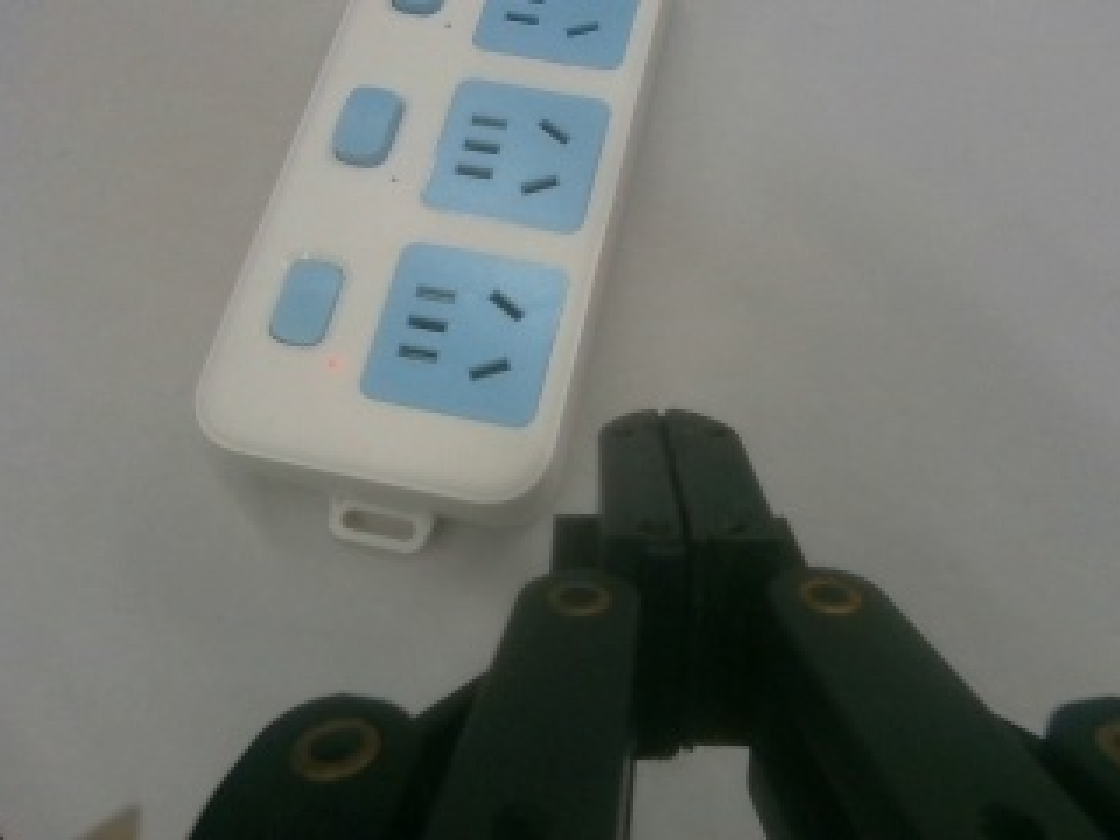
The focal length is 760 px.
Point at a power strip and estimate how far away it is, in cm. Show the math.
Position in the image: (386, 386)
Edges: (268, 214), (595, 292)
Span in the image = √((595 − 268)² + (292 − 214)²) = 336 px
Actual span ≈ 6.9 cm
Depth = focal length × actual span ÷ span in the image = 760 × 6.9 ÷ 336 = 15.6 cm
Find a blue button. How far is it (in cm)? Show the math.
Position in the image: (313, 278)
Edges: (292, 345), (320, 262)
Span in the image = √((320 − 292)² + (345 − 262)²) = 88 px
Actual span ≈ 1.8 cm
Depth = focal length × actual span ÷ span in the image = 760 × 1.8 ÷ 88 = 15.5 cm
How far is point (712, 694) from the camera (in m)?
0.08
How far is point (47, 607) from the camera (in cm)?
15.9
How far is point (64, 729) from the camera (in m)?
0.15
